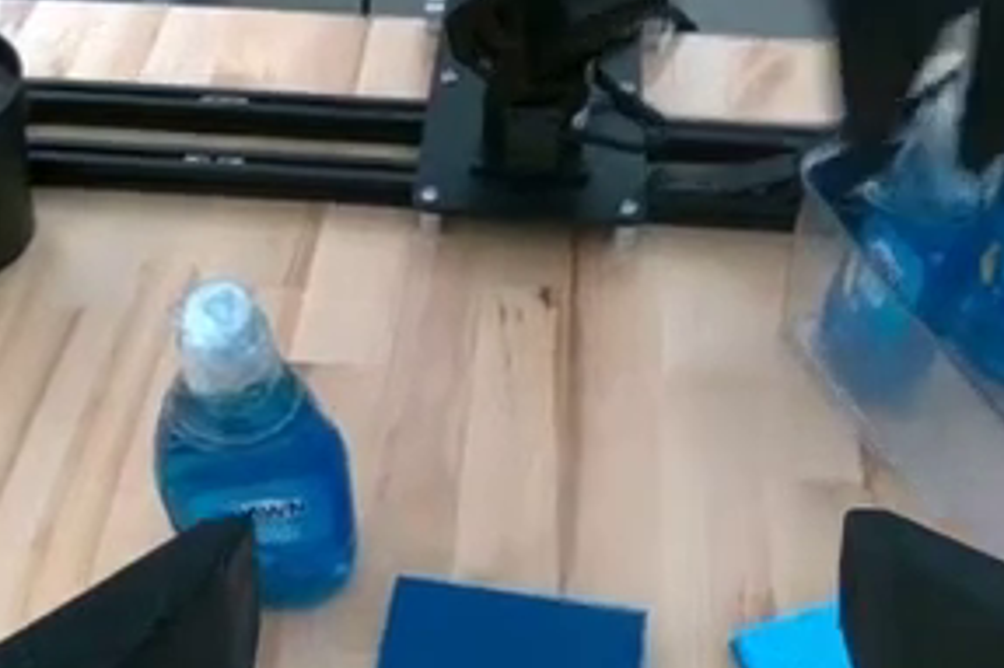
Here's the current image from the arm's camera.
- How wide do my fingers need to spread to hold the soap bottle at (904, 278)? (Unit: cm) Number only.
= 5.3
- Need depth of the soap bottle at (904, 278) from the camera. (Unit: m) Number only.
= 0.493
